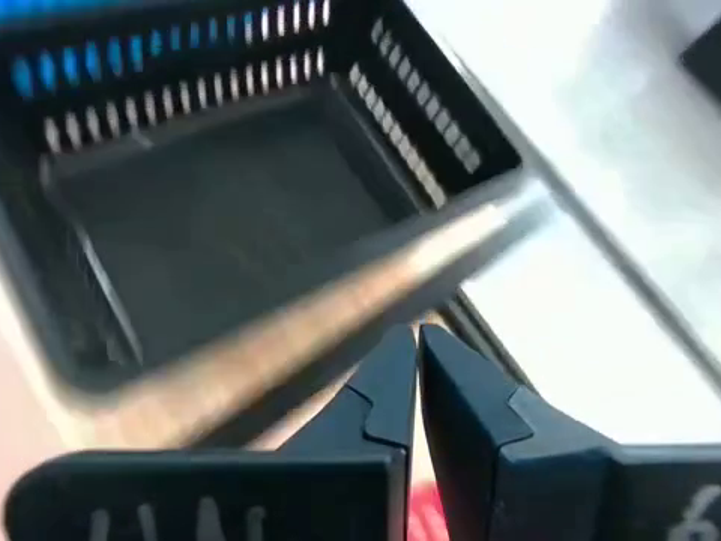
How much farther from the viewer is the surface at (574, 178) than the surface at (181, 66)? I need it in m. 1.30 m.
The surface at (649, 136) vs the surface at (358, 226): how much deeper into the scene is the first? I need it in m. 1.46 m.
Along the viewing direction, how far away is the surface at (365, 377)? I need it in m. 0.08 m.
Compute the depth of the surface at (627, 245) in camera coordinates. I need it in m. 1.58 m.
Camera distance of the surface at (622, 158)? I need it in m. 1.74 m.
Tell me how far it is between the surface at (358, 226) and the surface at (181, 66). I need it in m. 0.16 m.
